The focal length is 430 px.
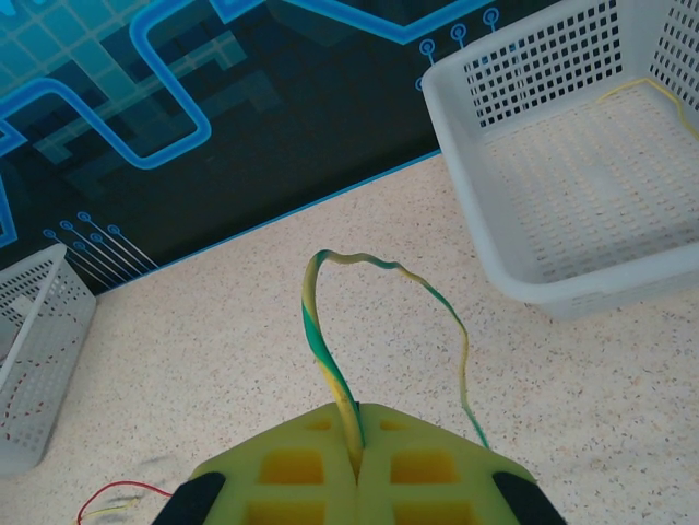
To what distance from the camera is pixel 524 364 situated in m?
0.351

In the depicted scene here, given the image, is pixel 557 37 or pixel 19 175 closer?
pixel 557 37

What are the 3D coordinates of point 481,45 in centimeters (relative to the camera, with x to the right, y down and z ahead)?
(14.5, -24.7, 47.3)

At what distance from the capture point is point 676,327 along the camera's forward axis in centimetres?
31.9

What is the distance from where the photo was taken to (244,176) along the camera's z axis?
60.0 cm

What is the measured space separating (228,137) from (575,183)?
413 millimetres

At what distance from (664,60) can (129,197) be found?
0.674 m

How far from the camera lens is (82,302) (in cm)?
66.6

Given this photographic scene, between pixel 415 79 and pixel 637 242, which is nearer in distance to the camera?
pixel 637 242

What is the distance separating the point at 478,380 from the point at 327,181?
366 millimetres

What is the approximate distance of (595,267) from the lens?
0.368 m

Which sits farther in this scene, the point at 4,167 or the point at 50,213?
the point at 50,213

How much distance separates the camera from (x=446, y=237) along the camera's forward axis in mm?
469

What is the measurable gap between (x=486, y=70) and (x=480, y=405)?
36.8cm

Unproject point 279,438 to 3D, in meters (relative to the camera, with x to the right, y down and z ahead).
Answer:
(-0.013, 0.030, 0.075)

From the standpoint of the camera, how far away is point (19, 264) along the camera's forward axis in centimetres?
68.0

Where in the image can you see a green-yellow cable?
(318, 340)

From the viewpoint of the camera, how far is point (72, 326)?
0.633 meters
